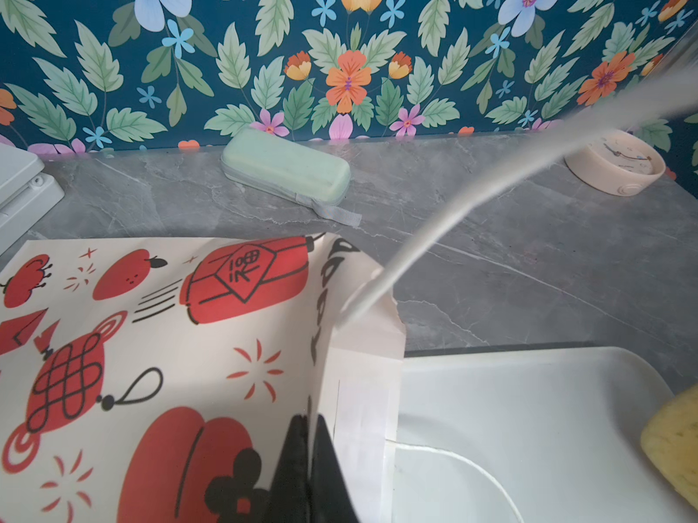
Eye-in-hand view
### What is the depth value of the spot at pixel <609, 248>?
45.8 cm or so.

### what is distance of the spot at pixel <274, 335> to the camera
It's about 13.7 cm away.

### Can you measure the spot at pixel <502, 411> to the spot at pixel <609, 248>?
approx 30.8 cm

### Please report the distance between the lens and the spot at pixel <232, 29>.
It's 35.6 cm away.

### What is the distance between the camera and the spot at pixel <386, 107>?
50.5 cm or so.

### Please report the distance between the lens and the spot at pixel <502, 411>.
The spot at pixel <502, 411> sits about 29.4 cm away.

